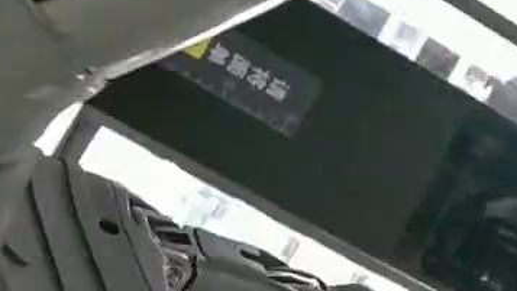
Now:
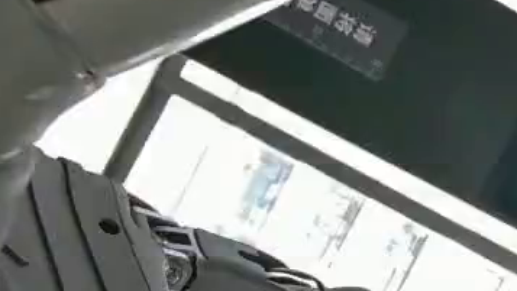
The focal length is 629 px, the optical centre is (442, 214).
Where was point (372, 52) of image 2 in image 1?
[286, 107]
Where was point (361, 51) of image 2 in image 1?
[274, 106]
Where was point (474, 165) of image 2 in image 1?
[388, 222]
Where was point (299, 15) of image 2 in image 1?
[211, 67]
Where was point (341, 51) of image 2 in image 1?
[253, 105]
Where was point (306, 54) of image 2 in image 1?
[218, 106]
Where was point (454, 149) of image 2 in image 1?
[367, 206]
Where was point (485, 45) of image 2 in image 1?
[400, 103]
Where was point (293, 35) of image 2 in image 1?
[203, 88]
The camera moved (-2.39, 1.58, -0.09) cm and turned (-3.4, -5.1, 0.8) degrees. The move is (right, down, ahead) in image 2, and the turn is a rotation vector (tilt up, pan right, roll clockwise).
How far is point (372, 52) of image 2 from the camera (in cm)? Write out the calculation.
Match in image 1: (286, 107)
Lens distortion: small
Without the rotation = (286, 107) rotated by (3.4, 5.1, -0.8) degrees = (341, 72)
Disparity in x = 341 - 372 = -31 px
Pixels from centre = 341 - 442 = -101 px
Depth = (focal length × move right - pixels from centre × move ahead) / disparity = (629 × (-2.39) - (-101) × (-0.09)) / (-31) = (-1503.31 - 9.09) / (-31) = -1512.4 / (-31) = 48.8 cm
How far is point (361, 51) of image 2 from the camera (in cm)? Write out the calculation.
Match in image 1: (274, 106)
Lens distortion: small
Without the rotation = (274, 106) rotated by (3.4, 5.1, -0.8) degrees = (329, 72)
Disparity in x = 329 - 361 = -32 px
Pixels from centre = 329 - 442 = -113 px
Depth = (focal length × move right - pixels from centre × move ahead) / disparity = (629 × (-2.39) - (-113) × (-0.09)) / (-32) = (-1503.31 - 10.17) / (-32) = -1513.48 / (-32) = 47.3 cm
